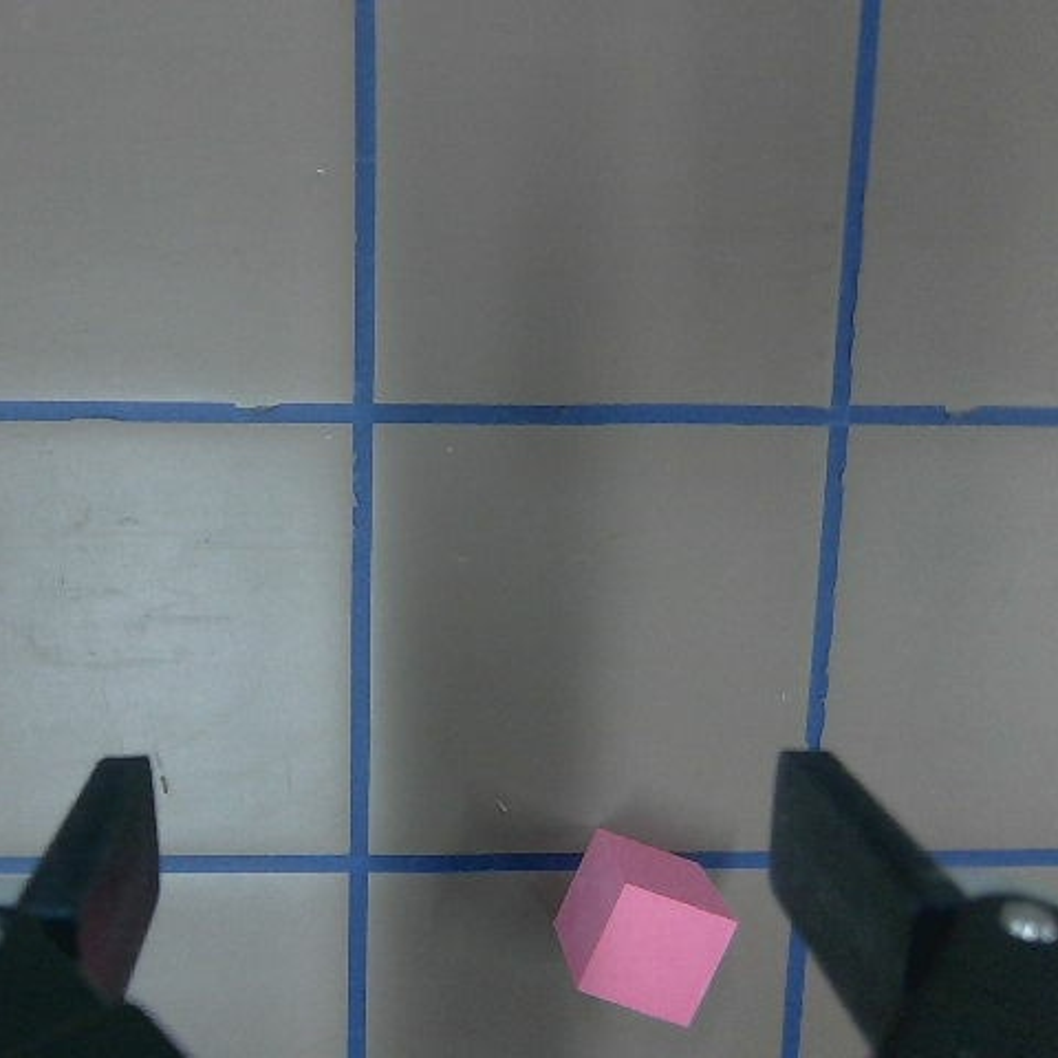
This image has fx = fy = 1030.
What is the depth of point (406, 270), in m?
0.498
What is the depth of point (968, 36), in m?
0.489
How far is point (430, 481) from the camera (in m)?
0.514
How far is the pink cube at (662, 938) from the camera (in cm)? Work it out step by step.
Real size ≈ 8.0 cm
Opposite edges: (566, 895), (719, 963)
Apparent size = √((719 - 566)² + (963 - 895)²) = 167 px
Distance = focal length · real size / apparent size = 1030 · 8.0 / 167 = 49.3 cm
